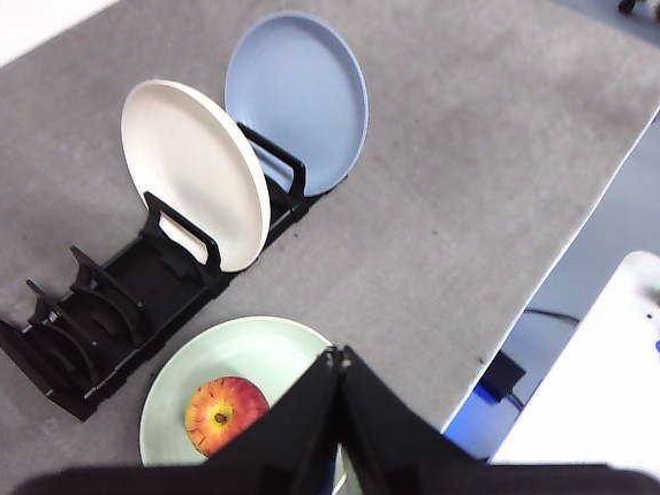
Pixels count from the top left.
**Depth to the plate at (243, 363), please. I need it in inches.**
20.7 in

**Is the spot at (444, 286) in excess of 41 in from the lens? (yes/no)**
no

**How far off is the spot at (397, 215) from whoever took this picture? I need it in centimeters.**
62.7 cm

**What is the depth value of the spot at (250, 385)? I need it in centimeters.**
45.9 cm

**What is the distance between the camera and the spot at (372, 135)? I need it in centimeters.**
69.9 cm

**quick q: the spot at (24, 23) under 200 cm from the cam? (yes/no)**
yes

